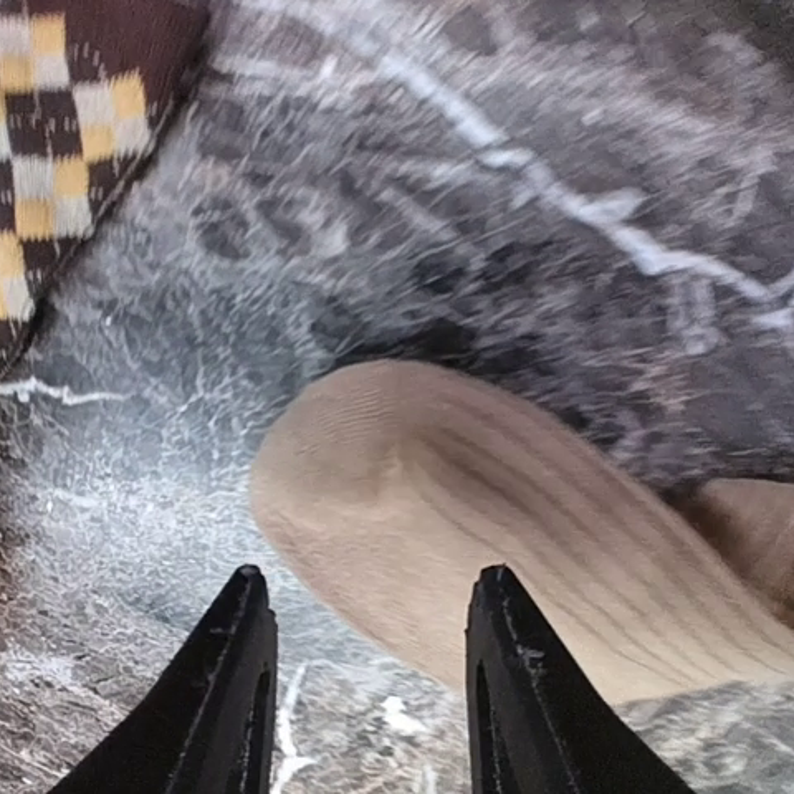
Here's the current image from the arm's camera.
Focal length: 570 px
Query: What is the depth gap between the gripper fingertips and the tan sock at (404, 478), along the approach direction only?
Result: approximately 1.9 inches
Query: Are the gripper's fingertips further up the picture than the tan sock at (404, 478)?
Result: no
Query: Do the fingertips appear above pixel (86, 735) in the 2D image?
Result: yes
